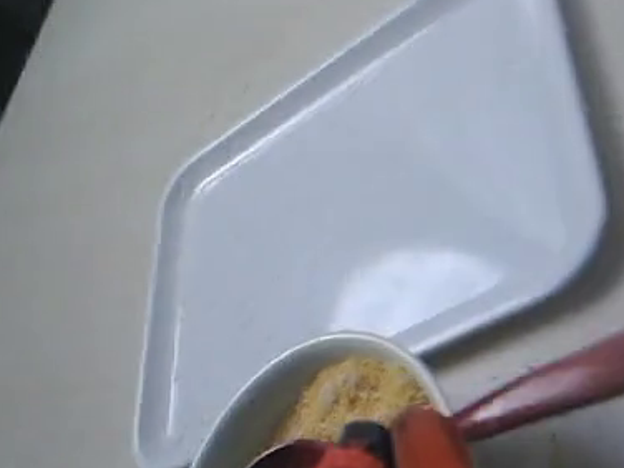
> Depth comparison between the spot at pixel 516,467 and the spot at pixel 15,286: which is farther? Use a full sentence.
Between the spot at pixel 516,467 and the spot at pixel 15,286, the one lying at greater depth is the spot at pixel 15,286.
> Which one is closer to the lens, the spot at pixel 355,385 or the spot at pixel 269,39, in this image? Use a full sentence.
The spot at pixel 355,385 and the spot at pixel 269,39 differ in depth, and the closer of them is the spot at pixel 355,385.
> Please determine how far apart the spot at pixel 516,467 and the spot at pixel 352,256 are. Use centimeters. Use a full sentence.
The Euclidean distance from the spot at pixel 516,467 to the spot at pixel 352,256 measures 13.5 centimetres.
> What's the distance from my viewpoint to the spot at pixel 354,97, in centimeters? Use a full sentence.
In this image, the depth of the spot at pixel 354,97 is roughly 41.9 centimetres.
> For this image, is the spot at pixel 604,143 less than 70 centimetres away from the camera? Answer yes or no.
yes
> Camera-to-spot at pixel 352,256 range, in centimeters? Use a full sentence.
From the look of it, the spot at pixel 352,256 is 36.7 centimetres from the camera.
